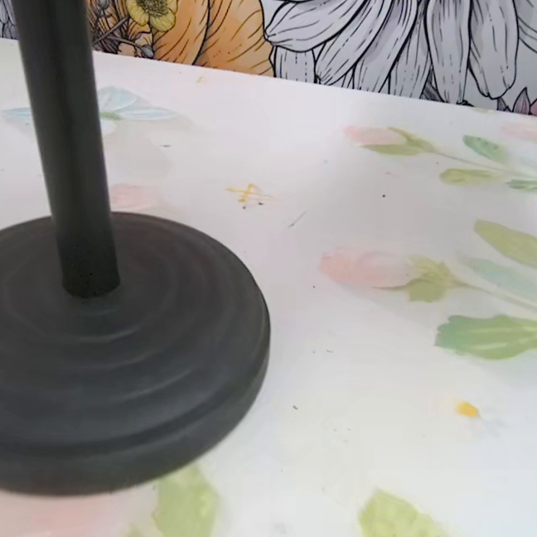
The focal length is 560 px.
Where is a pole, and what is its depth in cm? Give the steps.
Position in the image: (64, 74)
Endpoints: (25, 80), (94, 71)
Apparent size = √((94 − 25)² + (80 − 71)²) = 70 px
Actual size ≈ 1.7 cm
Distance = focal length × actual size / apparent size = 560 × 1.7 / 70 = 13.6 cm
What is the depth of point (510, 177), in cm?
35.8
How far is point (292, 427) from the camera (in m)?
0.173
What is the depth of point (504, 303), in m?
0.237
